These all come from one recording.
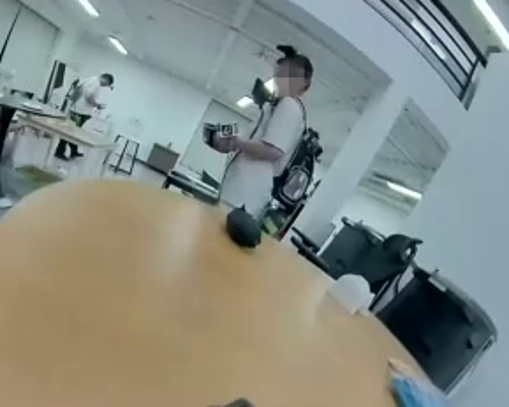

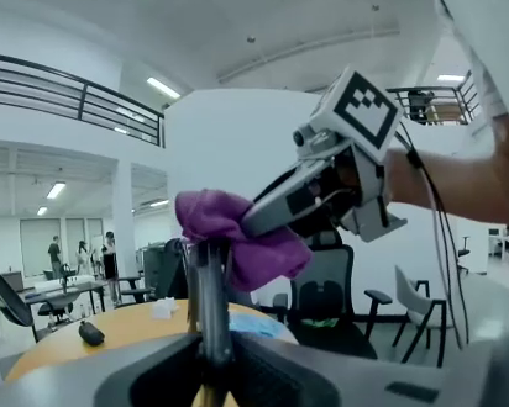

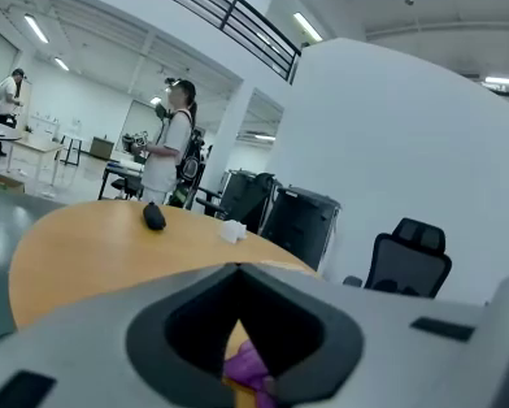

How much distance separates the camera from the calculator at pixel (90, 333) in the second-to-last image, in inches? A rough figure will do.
Roughly 15 inches
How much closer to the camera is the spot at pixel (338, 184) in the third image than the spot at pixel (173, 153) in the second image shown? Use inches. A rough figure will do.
31 inches
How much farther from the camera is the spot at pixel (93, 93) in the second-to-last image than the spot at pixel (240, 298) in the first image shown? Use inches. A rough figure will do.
70 inches
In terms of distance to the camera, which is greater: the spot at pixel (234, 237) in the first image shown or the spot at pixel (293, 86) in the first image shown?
The spot at pixel (293, 86) in the first image shown
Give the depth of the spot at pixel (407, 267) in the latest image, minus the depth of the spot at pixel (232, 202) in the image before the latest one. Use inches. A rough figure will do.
35 inches
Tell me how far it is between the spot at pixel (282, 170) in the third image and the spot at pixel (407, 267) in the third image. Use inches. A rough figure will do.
Roughly 86 inches
